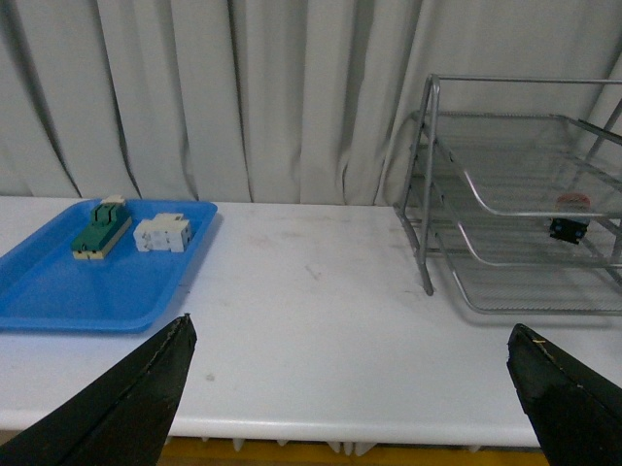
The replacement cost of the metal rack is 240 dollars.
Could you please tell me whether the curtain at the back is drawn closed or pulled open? Drawn closed
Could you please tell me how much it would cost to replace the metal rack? Replacing the metal rack would cost 240 dollars.
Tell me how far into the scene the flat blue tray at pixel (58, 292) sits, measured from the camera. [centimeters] 53.3 centimeters.
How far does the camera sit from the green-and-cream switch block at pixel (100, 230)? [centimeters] 62.0 centimeters.
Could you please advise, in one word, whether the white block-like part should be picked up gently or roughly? Gently
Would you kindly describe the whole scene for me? A white table stands in front of a pale grey curtain. On the left, a blue tray holds a green-and-cream part and a white part that look like electrical components. On the right is a metal rack with a small black item with a reddish round top on it, and the dark tips of a gripper show at the bottom corners.
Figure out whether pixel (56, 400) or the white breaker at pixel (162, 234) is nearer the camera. Pixel (56, 400).
